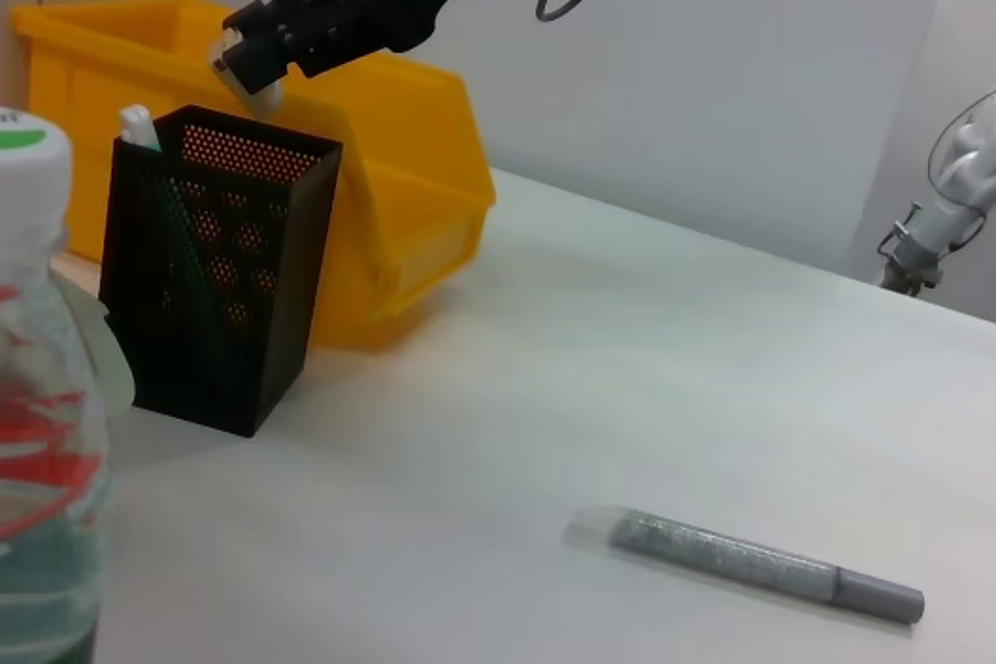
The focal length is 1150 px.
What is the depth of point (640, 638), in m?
0.394
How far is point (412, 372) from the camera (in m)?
0.547
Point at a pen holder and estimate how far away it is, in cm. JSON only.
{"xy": [219, 215], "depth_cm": 43.4}
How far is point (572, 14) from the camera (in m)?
0.889
